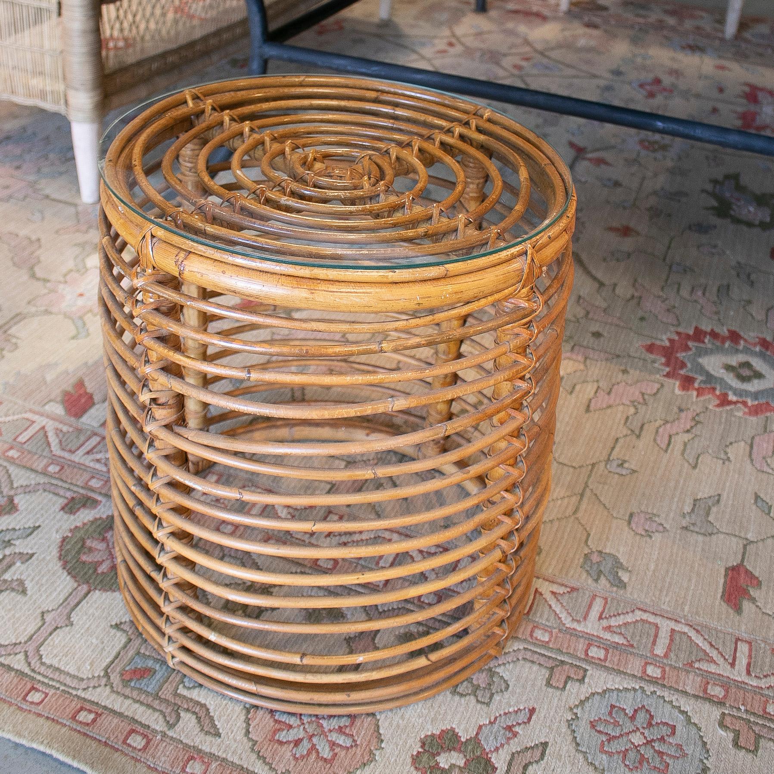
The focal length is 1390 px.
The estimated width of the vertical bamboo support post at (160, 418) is 0.03 m.
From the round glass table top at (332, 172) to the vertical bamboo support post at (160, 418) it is 0.31 m.
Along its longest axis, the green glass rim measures 0.41 m.
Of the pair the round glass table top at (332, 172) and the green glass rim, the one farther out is the round glass table top.
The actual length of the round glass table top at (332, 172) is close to 0.47 m.
